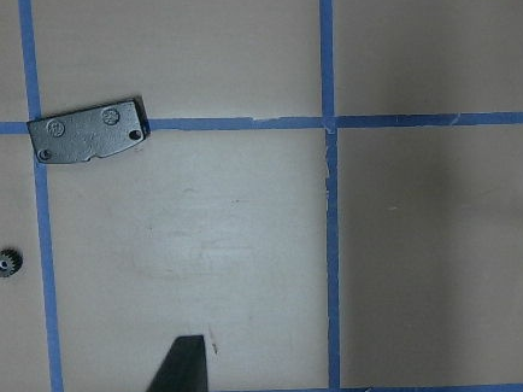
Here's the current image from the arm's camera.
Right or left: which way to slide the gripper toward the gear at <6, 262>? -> left
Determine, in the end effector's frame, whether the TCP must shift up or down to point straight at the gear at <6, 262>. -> down
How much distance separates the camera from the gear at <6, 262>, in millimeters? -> 460
